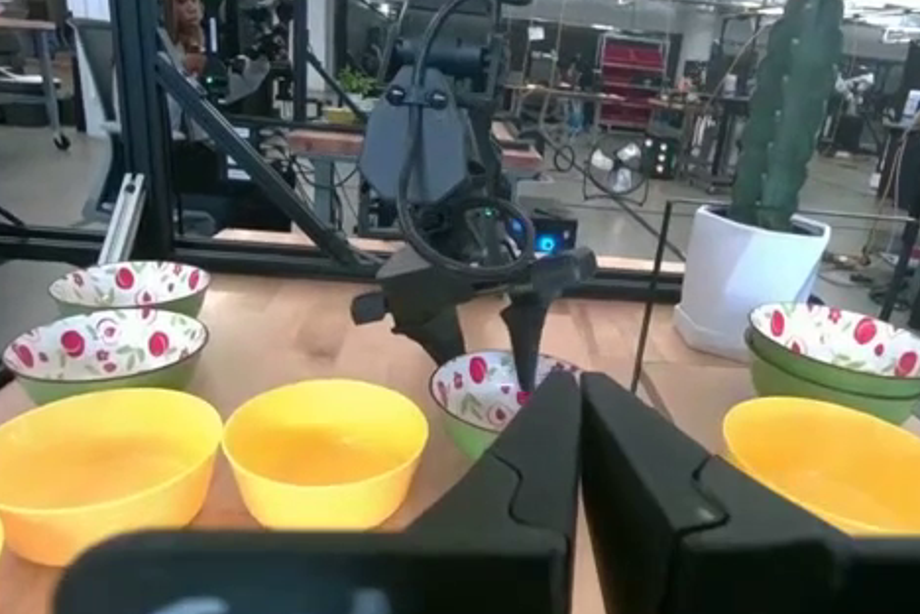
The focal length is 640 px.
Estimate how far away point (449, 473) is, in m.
0.438
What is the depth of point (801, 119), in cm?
63.4
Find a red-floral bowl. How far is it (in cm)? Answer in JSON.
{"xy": [105, 351], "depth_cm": 51.1}
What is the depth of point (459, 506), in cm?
6.2
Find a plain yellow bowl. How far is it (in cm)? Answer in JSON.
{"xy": [327, 435], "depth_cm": 45.6}
